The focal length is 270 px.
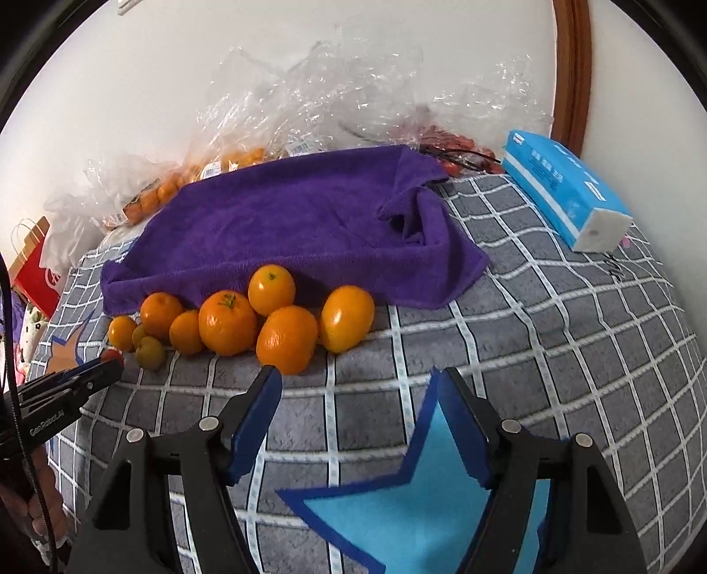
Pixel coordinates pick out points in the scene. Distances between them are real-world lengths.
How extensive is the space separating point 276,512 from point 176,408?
0.101 metres

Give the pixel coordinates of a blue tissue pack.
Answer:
(564, 190)

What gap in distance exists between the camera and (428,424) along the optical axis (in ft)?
0.433

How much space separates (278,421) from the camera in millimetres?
142

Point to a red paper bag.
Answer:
(34, 267)

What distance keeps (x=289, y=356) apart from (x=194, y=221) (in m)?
0.269

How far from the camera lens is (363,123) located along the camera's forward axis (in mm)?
294

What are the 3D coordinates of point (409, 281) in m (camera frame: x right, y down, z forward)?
(0.033, -0.012, 0.176)

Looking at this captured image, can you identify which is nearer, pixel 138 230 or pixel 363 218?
pixel 363 218

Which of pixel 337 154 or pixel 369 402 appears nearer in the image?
pixel 369 402

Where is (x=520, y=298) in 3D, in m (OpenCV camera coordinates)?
(0.115, -0.001, 0.169)

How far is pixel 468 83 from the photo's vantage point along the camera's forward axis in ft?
1.080

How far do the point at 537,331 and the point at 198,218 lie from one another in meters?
0.384

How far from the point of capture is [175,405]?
5.85 inches

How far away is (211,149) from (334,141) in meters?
0.217

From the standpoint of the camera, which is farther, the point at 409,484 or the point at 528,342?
the point at 528,342

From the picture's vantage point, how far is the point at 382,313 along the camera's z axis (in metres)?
0.183

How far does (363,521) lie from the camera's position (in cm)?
10.0

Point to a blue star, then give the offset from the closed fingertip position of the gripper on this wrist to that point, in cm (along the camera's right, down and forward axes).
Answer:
[420, 499], offset (2.9, 6.1, -2.5)

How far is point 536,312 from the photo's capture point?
159 mm
